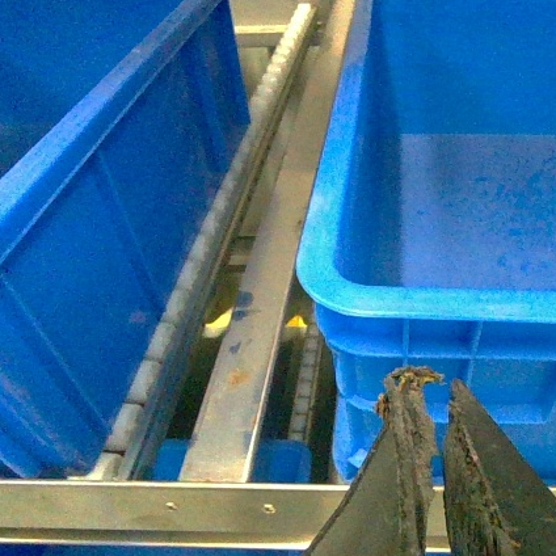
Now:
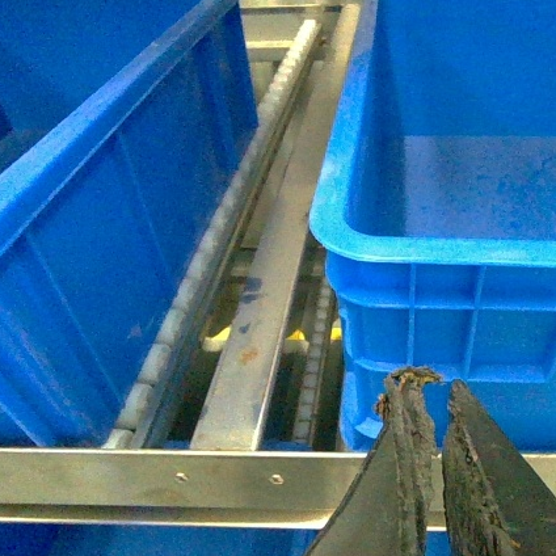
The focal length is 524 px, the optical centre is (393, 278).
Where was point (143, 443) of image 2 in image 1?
[132, 468]
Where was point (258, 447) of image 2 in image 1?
[249, 478]
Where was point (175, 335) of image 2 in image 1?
[165, 349]
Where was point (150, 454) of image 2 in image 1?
[138, 486]
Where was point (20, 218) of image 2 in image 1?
out of view
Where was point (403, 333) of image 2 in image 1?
hidden
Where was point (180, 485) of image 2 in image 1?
[170, 513]
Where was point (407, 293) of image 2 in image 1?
[400, 341]
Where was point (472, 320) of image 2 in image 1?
[469, 367]
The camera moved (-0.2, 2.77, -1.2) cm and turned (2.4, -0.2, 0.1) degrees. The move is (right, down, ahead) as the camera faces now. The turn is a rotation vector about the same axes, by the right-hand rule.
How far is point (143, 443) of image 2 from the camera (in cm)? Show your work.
Same point in image 1: (132, 468)
Lens distortion: small
With the camera's turn undone = (132, 468) rotated by (-2.4, 0.2, -0.1) degrees = (130, 493)
Shift in y = 493 - 443 = 50 px
Pixels from centre = 493 - 278 = 215 px
Depth = (focal length × move down - pixels from centre × move ahead) / shift = (524 × 2.77 - 215 × (-1.2)) / 50 = (1451.48 - (-258)) / 50 = 1709.48 / 50 = 34.2 cm
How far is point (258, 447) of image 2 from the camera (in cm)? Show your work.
Same point in image 1: (249, 478)
Lens distortion: small
With the camera's turn undone = (249, 478) rotated by (-2.4, 0.2, -0.1) degrees = (249, 504)
Shift in y = 504 - 447 = 57 px
Pixels from centre = 504 - 278 = 226 px
Depth = (focal length × move down - pixels from centre × move ahead) / shift = (524 × 2.77 - 226 × (-1.2)) / 57 = (1451.48 - (-271.2)) / 57 = 1722.68 / 57 = 30.2 cm
